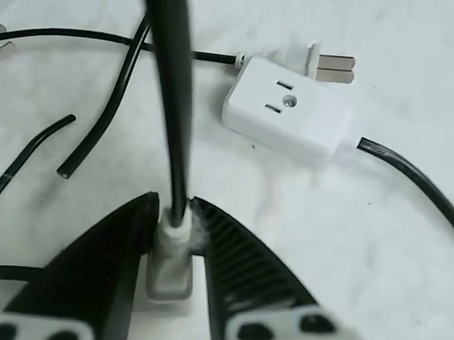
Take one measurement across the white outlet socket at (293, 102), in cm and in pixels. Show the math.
Physical size ≈ 3.2 cm
Endpoints: (272, 148), (306, 77)
Apparent size = √((306 − 272)² + (148 − 77)²) = 79 px
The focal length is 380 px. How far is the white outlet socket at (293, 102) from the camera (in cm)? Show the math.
Distance = focal length × physical size ÷ apparent size = 380 × 3.2 ÷ 79 = 15.4 cm
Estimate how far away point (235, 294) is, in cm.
8.9
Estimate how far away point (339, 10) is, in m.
0.189
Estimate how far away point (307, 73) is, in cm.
17.2
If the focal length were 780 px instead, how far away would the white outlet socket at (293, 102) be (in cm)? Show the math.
Distance = focal length × physical size ÷ apparent size = 780 × 3.2 ÷ 79 = 31.6 cm
